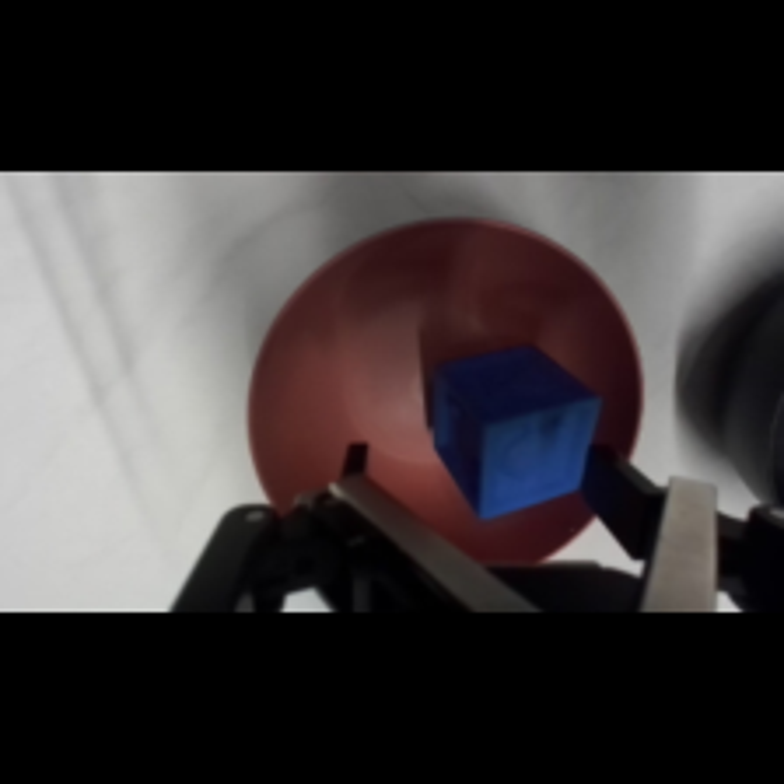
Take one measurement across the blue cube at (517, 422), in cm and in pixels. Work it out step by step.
Real size ~ 7.7 cm
Endpoints: (503, 350), (534, 505)
Size in the image = sqrt((534 - 503)**2 + (505 - 350)**2) = 158 px
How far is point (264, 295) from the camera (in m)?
0.22
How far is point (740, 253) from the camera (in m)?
0.23
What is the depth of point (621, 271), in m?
0.23
